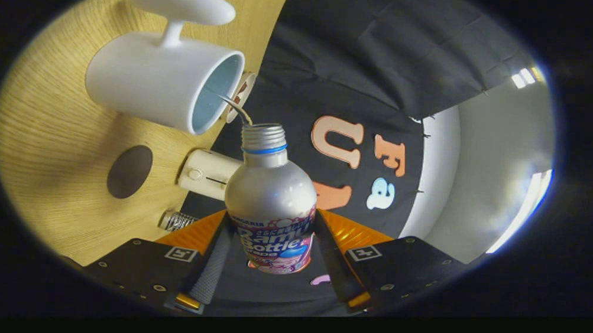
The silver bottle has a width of 6 centimeters.
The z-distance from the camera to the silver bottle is 11 centimeters.
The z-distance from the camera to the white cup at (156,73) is 9 centimeters.
